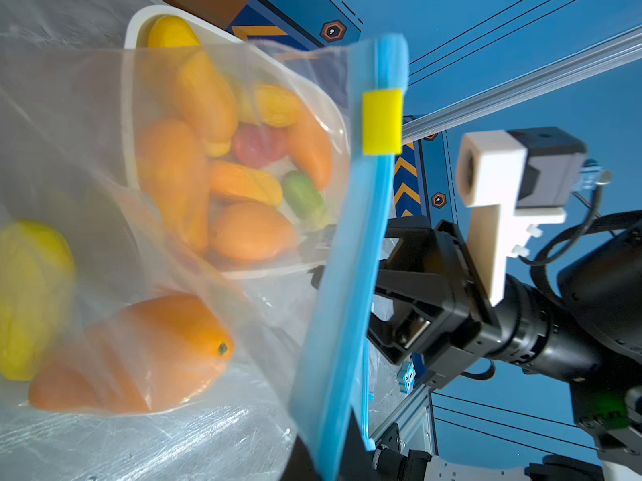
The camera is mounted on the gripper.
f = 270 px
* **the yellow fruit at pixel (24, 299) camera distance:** 0.203 m
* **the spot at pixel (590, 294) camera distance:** 0.154 m
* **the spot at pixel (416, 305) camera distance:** 0.161 m
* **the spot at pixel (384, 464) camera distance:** 0.560 m
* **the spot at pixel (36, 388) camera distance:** 0.195 m
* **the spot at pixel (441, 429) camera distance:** 0.811 m
